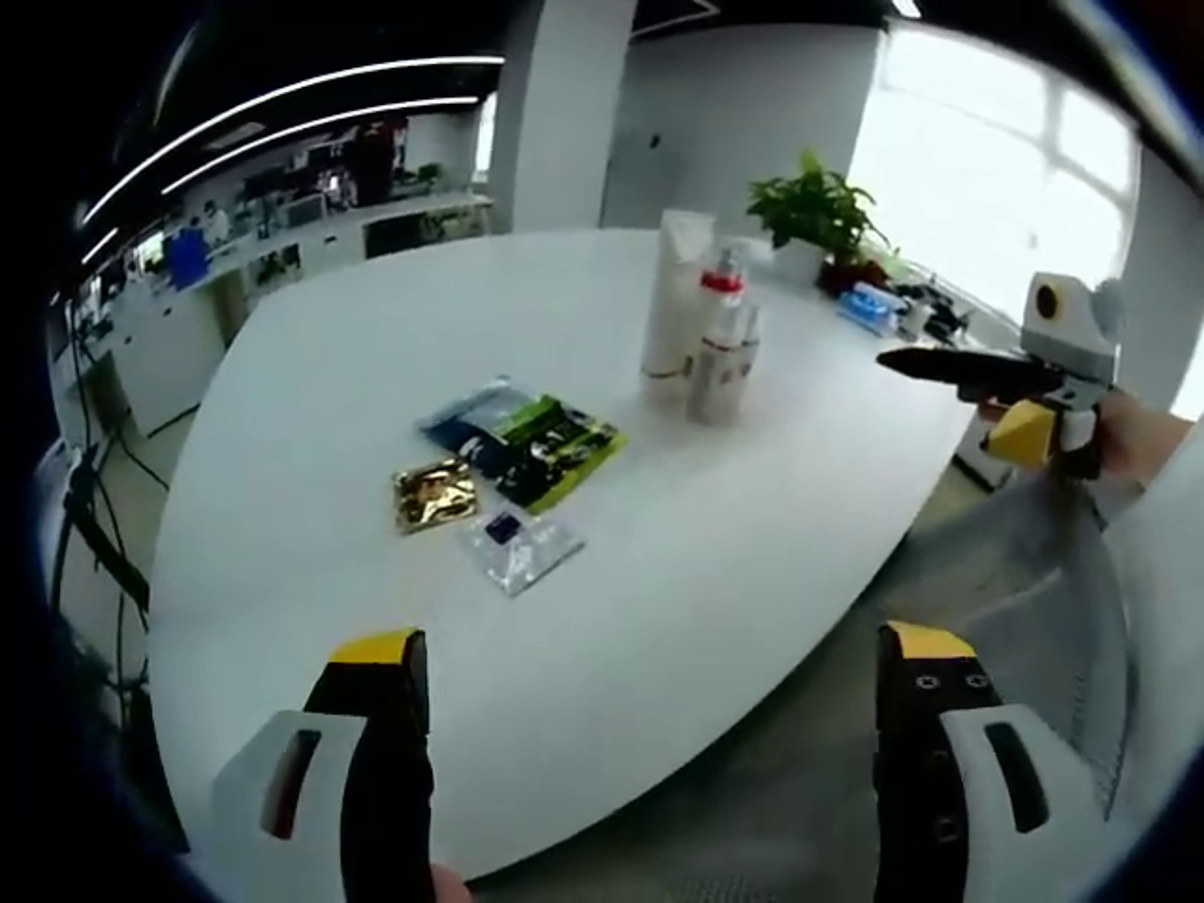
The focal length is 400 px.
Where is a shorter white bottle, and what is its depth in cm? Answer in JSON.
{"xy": [717, 384], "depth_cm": 35.0}
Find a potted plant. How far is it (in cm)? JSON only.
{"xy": [813, 215], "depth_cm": 78.2}
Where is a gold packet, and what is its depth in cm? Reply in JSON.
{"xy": [437, 493], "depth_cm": 26.6}
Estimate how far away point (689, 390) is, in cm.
37.5
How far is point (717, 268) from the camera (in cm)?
33.1
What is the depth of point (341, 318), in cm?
47.6
